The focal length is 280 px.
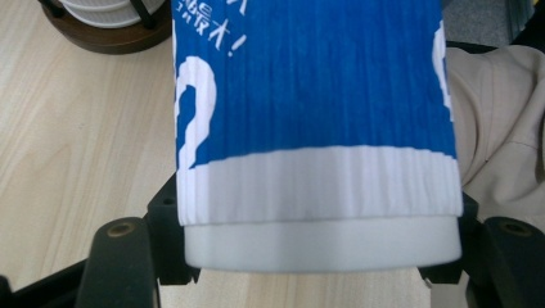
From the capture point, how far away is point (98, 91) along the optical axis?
19.0 cm

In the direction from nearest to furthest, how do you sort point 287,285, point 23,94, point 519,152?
point 287,285 → point 23,94 → point 519,152

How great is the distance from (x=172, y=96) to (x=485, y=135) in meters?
0.291

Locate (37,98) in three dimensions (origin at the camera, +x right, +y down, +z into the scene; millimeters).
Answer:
(-158, -38, 186)

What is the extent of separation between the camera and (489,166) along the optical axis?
0.886ft

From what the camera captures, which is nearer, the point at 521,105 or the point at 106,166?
the point at 106,166

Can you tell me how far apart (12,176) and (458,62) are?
1.319 ft

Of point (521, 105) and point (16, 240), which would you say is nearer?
point (16, 240)

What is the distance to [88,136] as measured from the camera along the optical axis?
181mm

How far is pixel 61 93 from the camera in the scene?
0.188m

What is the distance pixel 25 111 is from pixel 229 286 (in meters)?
0.176

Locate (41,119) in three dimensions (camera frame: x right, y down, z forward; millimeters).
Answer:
(-153, -23, 183)

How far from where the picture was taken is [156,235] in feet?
0.241

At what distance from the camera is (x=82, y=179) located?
0.174 metres

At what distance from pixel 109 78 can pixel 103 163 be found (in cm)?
6.1

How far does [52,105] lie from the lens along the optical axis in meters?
0.185

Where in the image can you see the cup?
[315,96]

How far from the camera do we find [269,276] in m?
0.163
